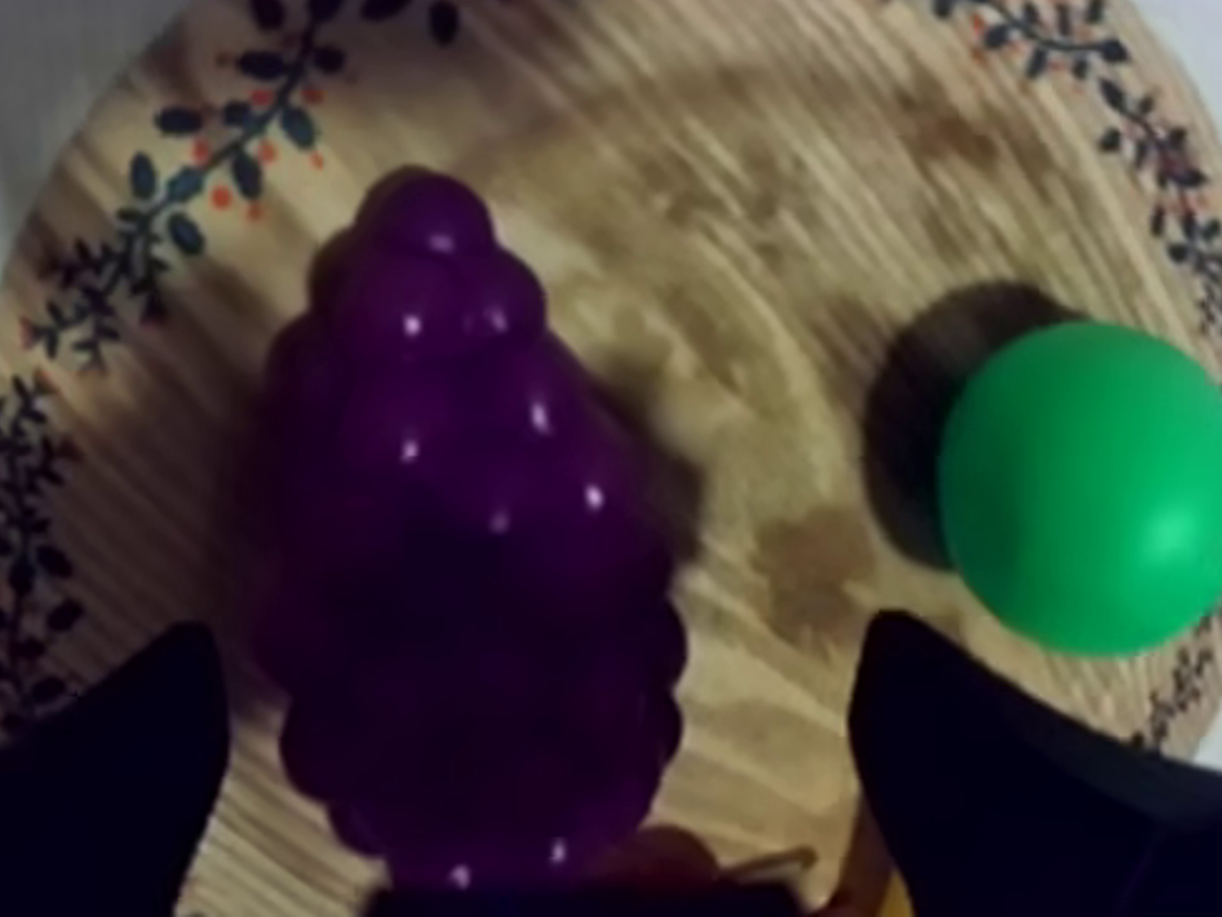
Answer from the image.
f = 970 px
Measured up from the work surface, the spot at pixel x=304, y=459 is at 32 mm.
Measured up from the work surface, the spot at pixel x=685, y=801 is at 0 mm.
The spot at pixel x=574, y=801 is 50 mm above the work surface.
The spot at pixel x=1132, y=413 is 52 mm above the work surface.
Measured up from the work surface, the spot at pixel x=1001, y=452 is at 36 mm.
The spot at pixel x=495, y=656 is 48 mm above the work surface.
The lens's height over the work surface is 174 mm.
